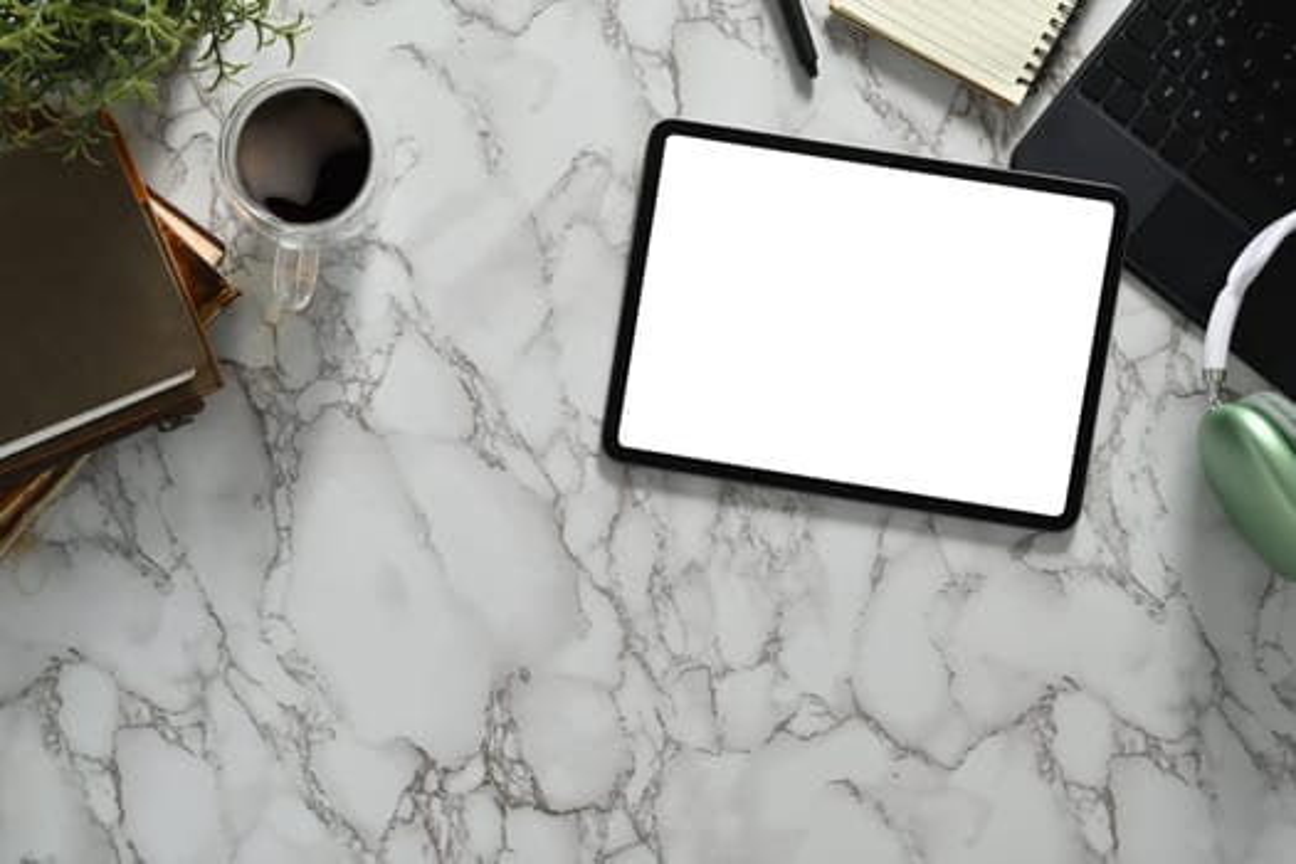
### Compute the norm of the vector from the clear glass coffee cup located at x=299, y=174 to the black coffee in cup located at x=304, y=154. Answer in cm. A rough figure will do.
About 1 cm apart.

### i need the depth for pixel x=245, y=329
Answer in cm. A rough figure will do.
About 122 cm.

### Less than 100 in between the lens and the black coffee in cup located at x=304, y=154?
Yes

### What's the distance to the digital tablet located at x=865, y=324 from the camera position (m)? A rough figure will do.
Maybe 1.23 m.

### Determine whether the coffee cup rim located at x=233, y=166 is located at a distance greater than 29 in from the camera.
Yes

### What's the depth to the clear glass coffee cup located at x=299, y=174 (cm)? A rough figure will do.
Depth: 118 cm.

